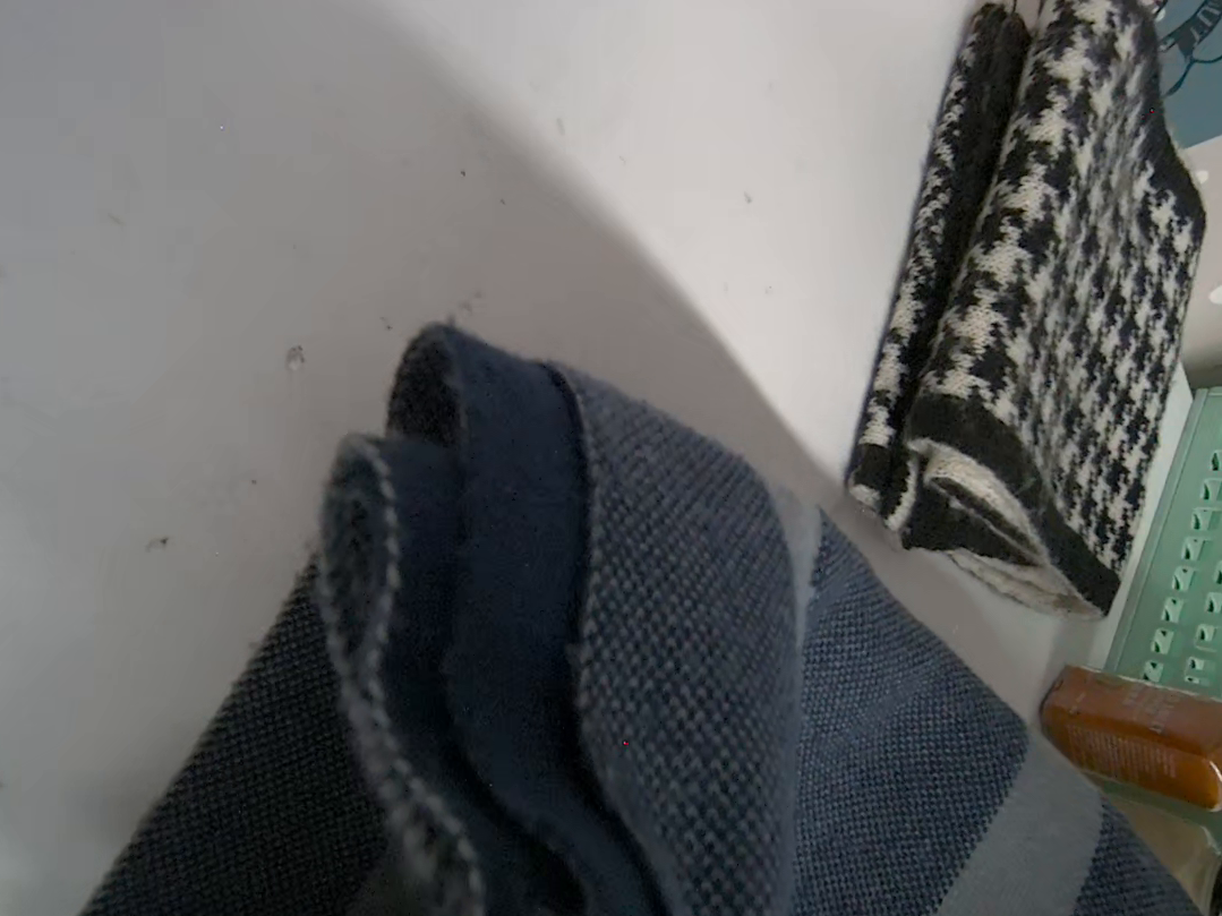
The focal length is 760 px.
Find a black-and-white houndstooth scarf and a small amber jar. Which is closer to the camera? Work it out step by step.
Black-and-white houndstooth scarf: at (1041, 299), depth ≈ 28.0 cm
Small amber jar: at (1170, 742), depth ≈ 38.4 cm
Compare the depths: 28.0 < 38.4
Closer to the camera: black-and-white houndstooth scarf
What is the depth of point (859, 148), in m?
0.281
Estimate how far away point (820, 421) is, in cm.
28.6
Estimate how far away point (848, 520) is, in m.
0.305
